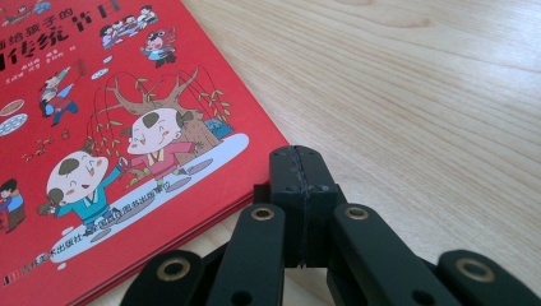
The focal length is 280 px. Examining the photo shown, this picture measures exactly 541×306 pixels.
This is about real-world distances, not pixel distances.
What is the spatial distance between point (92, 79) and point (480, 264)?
0.176m

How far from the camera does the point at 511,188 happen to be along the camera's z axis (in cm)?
10.4

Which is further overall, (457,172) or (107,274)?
(457,172)

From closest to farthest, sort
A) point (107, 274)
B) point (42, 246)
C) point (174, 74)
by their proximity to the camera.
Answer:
point (107, 274) < point (42, 246) < point (174, 74)

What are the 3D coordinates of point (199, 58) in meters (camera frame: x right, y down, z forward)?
(-0.035, -0.048, 0.140)

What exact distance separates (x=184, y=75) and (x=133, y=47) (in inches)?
1.85

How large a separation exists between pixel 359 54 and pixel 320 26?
30 millimetres

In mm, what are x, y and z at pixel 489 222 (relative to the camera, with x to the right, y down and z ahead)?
(79, 25, 100)

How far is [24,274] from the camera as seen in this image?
89 mm

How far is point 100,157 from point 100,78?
63mm

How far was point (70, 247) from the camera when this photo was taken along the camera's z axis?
104 mm

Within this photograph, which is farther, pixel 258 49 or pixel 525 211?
pixel 258 49

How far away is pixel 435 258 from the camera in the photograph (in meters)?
0.097

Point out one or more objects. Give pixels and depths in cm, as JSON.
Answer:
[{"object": "red book", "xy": [96, 128], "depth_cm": 12.1}]

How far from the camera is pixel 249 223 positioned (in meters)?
0.065

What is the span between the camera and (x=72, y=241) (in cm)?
10.6

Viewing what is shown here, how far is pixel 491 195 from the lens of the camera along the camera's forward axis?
0.103m

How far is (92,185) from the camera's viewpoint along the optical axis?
0.325 ft
